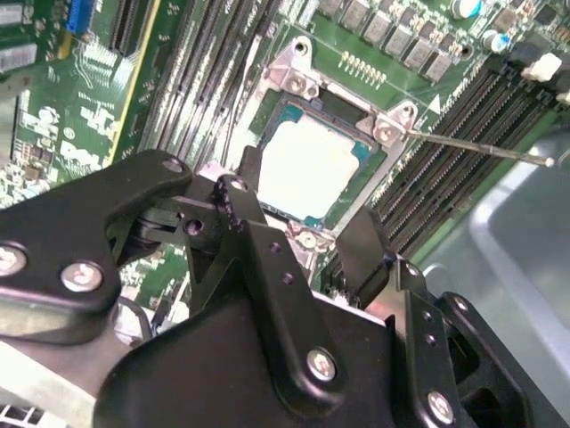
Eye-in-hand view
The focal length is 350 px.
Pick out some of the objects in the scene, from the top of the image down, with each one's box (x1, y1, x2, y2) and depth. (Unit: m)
green motherboard: [0, 0, 570, 308], 0.157 m
green circuit board: [0, 0, 570, 306], 0.155 m
black RAM slot: [110, 0, 152, 56], 0.140 m
black RAM slot: [177, 0, 254, 159], 0.149 m
black RAM slot: [158, 0, 224, 150], 0.153 m
black RAM slot: [197, 0, 281, 166], 0.176 m
green circuit board: [0, 0, 66, 76], 0.121 m
black RAM slot: [142, 2, 204, 150], 0.151 m
white plastic connector: [521, 53, 562, 82], 0.134 m
white plastic connector: [557, 92, 570, 105], 0.144 m
metal lever rod: [408, 130, 556, 168], 0.126 m
green circuit board: [121, 245, 188, 309], 0.224 m

